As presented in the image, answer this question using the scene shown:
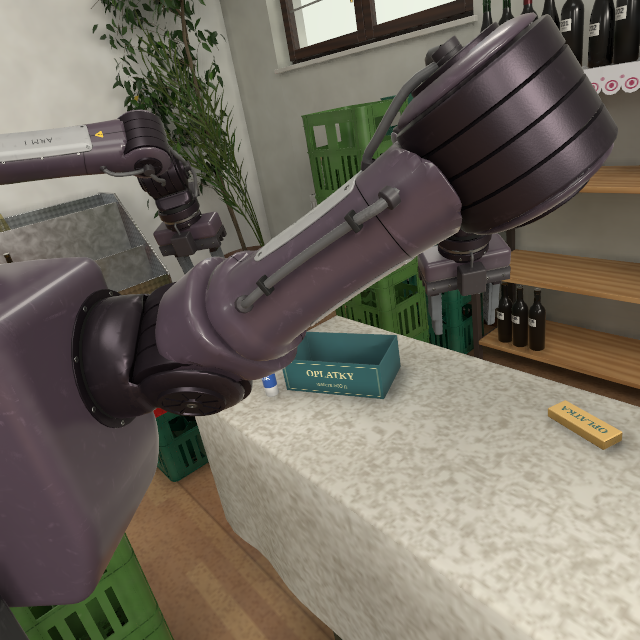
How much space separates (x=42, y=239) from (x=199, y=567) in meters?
2.174

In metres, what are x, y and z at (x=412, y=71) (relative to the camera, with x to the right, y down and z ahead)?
(0.497, -1.334, 2.664)

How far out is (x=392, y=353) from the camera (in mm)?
1122

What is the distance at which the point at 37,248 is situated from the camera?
2916 millimetres

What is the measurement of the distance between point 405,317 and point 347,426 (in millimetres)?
1322

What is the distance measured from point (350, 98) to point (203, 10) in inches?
56.41

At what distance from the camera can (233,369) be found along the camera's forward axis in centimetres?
38.6

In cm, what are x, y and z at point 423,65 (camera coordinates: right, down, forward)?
(54.3, -133.4, 260.1)

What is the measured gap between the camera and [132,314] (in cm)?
42.1

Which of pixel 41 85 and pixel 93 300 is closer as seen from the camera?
pixel 93 300

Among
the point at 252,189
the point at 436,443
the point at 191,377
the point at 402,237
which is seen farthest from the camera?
the point at 252,189

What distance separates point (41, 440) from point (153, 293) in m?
0.145

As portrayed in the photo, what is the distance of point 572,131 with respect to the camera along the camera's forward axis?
9.28 inches

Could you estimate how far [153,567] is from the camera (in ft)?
5.714

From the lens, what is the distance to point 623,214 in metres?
2.161

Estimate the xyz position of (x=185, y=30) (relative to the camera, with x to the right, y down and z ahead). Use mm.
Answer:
(-831, -1788, 3064)

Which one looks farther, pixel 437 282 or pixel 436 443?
pixel 436 443

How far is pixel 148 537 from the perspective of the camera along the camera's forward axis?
6.145ft

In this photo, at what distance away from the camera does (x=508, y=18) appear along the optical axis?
6.134ft

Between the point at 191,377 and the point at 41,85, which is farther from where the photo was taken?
the point at 41,85

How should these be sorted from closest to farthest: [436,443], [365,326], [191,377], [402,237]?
[402,237], [191,377], [436,443], [365,326]

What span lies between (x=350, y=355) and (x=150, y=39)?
2.606m

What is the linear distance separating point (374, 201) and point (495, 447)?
0.723 meters
